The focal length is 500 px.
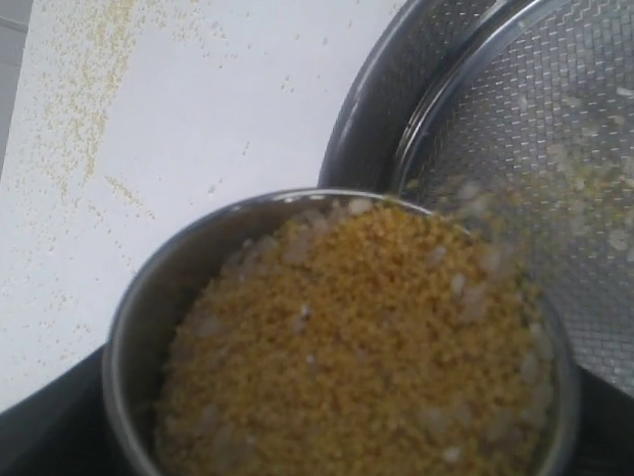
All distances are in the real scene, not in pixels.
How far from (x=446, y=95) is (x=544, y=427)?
131 mm

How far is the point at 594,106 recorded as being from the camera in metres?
0.152

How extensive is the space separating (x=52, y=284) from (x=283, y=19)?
28.1 cm

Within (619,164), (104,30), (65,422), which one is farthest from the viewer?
(104,30)

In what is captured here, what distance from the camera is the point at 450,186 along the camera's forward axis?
181 mm

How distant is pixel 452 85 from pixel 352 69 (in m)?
0.059

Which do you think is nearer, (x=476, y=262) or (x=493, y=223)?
(x=476, y=262)

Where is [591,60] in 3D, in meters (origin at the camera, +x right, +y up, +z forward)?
(0.083, 0.054, 0.152)

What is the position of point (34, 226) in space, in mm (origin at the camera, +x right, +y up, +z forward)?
(-235, 10, 421)

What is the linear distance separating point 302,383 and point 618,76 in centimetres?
13.3

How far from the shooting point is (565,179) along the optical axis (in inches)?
6.19

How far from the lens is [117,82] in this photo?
1.140 ft

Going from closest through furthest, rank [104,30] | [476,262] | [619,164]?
[476,262] < [619,164] < [104,30]

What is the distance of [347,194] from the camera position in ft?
0.349

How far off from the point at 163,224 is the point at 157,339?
0.228 m

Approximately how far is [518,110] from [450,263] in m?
0.096

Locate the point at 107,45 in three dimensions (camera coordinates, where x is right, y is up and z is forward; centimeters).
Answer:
(-15.0, 13.8, 35.8)

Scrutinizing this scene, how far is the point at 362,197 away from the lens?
106 mm

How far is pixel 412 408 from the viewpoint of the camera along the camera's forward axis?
0.255 feet

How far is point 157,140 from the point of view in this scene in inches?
12.44

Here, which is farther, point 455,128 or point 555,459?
point 455,128

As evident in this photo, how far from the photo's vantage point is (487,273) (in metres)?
0.092
